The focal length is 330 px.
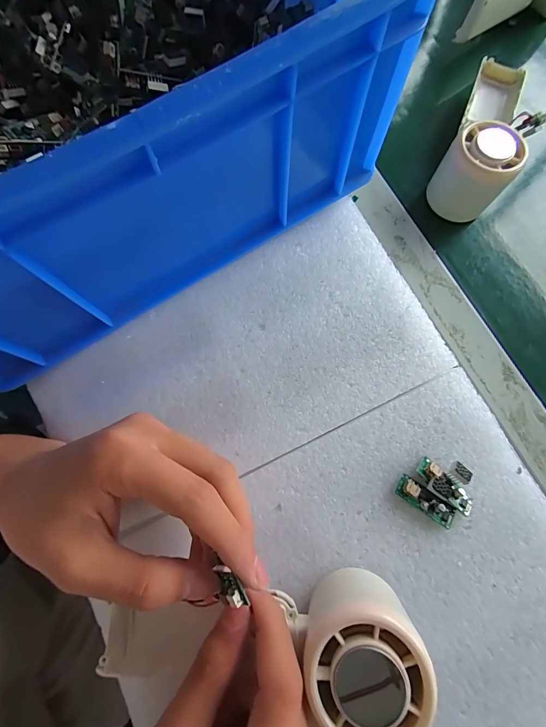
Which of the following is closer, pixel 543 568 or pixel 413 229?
pixel 543 568

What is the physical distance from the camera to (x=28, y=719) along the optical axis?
0.260 metres

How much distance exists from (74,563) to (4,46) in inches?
12.59

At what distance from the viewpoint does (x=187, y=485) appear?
14.3 centimetres

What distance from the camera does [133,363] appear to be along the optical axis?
233 millimetres

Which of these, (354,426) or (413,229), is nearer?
(354,426)

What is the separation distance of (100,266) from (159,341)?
62 millimetres

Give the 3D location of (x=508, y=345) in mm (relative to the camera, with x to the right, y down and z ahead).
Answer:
(194, -15, 273)

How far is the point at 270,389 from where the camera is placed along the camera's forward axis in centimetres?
22.5

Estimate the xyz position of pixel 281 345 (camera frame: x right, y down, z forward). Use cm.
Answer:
(0.6, -1.3, 23.3)

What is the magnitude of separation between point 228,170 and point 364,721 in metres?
0.264

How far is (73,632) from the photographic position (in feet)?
0.990

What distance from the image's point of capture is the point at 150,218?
184mm

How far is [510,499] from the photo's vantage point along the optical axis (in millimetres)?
208

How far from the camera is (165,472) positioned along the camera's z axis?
144 millimetres

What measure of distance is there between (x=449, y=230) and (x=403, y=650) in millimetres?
310

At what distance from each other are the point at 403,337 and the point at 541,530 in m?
0.145

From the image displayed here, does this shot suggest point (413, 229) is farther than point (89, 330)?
Yes

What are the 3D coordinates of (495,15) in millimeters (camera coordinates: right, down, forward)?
(223, -349, 333)

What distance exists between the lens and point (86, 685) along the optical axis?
0.296m

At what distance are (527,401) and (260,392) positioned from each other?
20.8 centimetres
